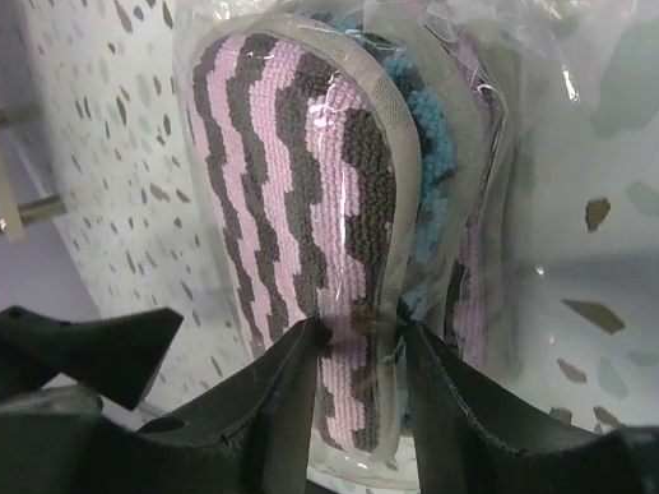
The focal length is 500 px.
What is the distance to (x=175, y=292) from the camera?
42.7 centimetres

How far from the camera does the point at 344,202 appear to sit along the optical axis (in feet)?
0.392

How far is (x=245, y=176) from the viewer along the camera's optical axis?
0.141 metres

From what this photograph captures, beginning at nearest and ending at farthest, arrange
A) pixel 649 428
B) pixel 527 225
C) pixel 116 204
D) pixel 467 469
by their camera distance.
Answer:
pixel 649 428 → pixel 467 469 → pixel 527 225 → pixel 116 204

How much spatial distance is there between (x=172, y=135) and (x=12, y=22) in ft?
0.920

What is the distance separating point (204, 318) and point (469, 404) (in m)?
0.339

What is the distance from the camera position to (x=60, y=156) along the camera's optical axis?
0.535 metres

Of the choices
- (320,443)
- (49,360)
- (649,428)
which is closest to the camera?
(649,428)

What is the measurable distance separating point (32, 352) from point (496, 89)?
0.958 ft

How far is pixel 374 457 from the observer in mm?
159

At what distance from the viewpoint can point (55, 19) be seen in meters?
0.386

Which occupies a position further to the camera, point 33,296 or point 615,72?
point 33,296

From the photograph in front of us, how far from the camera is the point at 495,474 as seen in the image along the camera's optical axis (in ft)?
0.157

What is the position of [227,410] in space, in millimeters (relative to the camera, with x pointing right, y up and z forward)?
(-16, -26, 81)

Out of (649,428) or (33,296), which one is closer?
(649,428)

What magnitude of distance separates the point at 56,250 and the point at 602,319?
76.4 cm

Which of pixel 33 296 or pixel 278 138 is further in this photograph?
pixel 33 296

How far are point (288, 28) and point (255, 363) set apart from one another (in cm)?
7.7

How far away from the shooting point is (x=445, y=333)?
0.150 m

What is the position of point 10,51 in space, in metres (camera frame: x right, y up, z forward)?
(-0.310, 0.189, 0.517)

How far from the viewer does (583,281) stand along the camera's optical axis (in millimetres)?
139

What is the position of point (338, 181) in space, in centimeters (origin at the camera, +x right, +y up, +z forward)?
(0.2, 1.5, 11.8)

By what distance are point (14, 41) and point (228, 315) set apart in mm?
350
